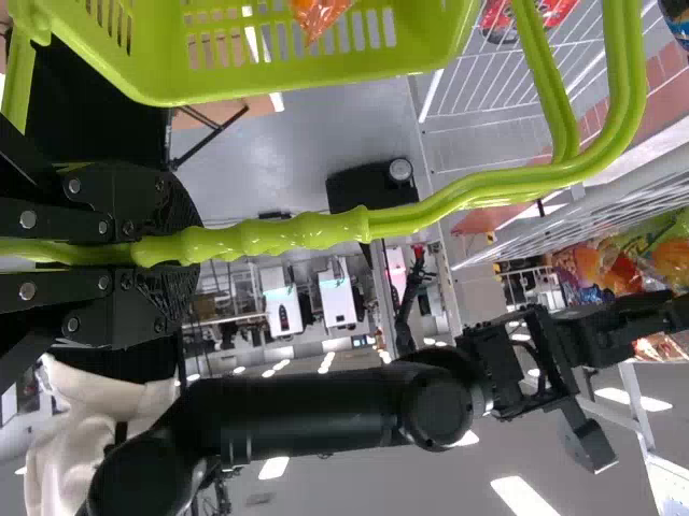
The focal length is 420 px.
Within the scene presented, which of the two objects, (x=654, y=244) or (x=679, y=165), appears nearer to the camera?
(x=679, y=165)

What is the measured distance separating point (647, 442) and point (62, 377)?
4.432ft

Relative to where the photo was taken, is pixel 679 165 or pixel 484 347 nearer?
pixel 679 165

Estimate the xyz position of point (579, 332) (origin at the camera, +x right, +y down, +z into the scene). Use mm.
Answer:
(239, 80, 426)

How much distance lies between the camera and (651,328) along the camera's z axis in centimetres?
40.9

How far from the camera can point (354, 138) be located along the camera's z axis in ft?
7.39

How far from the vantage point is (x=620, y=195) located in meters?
0.28

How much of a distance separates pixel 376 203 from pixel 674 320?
230.5 centimetres

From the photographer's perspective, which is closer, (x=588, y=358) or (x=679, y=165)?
(x=679, y=165)

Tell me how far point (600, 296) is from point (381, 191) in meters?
2.12

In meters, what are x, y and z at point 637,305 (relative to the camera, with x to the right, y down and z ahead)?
(0.298, 0.053, 0.424)

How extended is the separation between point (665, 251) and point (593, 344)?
0.13 metres

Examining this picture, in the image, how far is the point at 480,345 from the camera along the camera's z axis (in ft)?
1.40

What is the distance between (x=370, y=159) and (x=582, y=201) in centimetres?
231.8

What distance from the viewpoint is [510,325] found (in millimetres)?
496

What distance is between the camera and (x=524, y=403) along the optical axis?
0.43 metres

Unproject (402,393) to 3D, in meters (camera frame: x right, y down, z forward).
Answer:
(0.052, 0.126, 0.378)

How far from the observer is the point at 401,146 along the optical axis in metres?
2.45

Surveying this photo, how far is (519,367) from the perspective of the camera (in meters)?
0.43

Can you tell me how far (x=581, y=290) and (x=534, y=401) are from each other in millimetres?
281

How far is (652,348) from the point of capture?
0.55 meters
